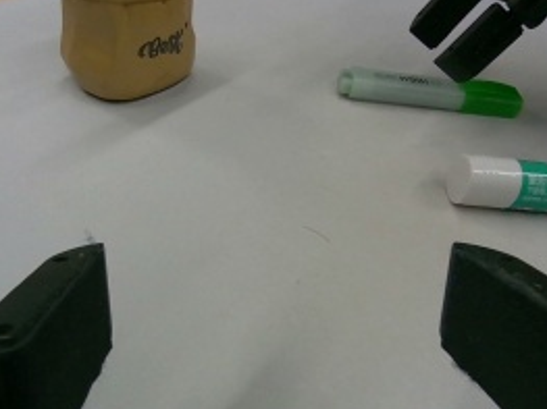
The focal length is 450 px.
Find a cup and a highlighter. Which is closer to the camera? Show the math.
Cup: pixel (125, 40), depth ≈ 25.1 cm
Highlighter: pixel (429, 90), depth ≈ 29.3 cm
Compare the depths: 25.1 < 29.3
Answer: cup
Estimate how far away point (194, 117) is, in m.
0.28
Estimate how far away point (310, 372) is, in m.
0.16
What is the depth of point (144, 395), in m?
0.15
